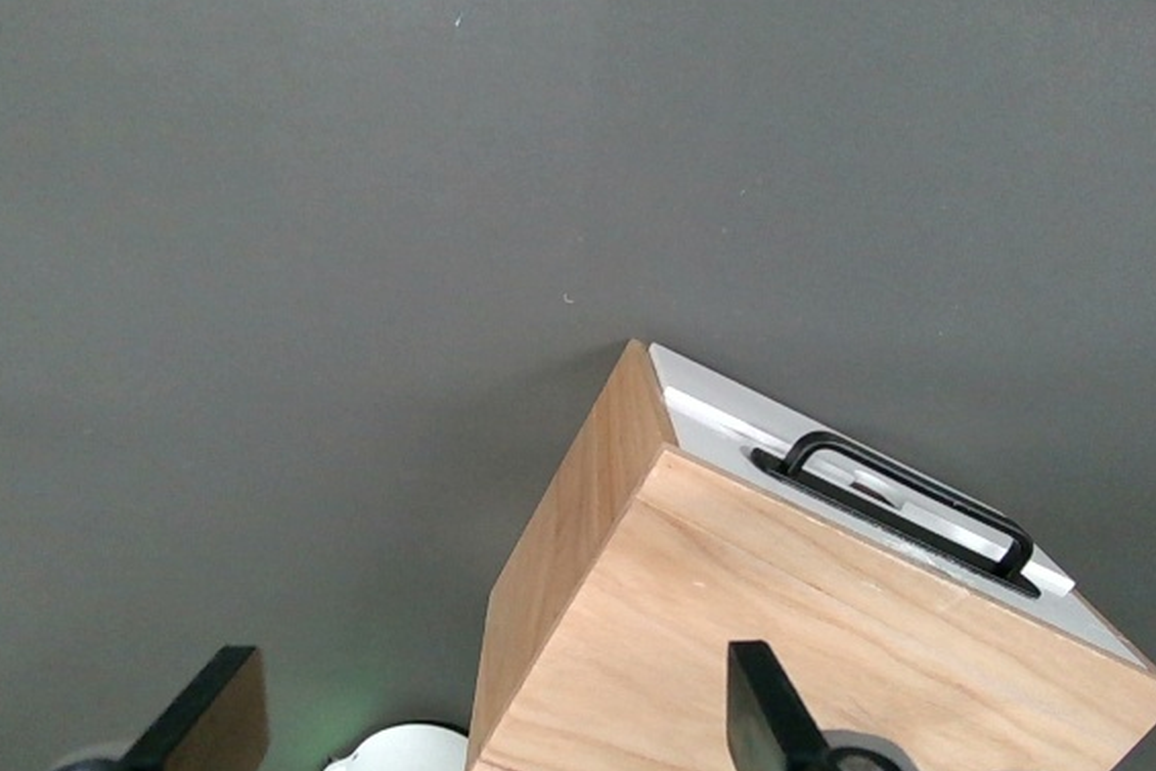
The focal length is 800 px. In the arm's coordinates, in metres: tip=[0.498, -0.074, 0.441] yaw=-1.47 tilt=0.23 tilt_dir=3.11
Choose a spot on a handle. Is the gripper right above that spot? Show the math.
Handle: at (813, 442)
Spot straight below the gripper: (551, 291)
Gap right in the picture ≈ 0.154 m
Gap up in the picture ≈ -0.060 m
Picture right, in the arm's axes = (cos(yaw), sin(yaw)) = (cos(-1.47), sin(-1.47)) = (0.101, -0.995)
Picture up, in the arm's axes = (-sin(yaw), cos(yaw)) = (0.995, 0.101)
Move = gap right × picture right + gap up × picture up = 0.154 × (0.101, -0.995) + (-0.060) × (0.995, 0.101) = (-0.044, -0.159) m
Goal = tip + move = (0.498, -0.074) + (-0.044, -0.159) = (0.454, -0.233) m
Distance to move = √((-0.044)² + (-0.159)²) = 0.165 m
Lined up (within 0.02 m)? 0.165 ≥ 0.02, so no
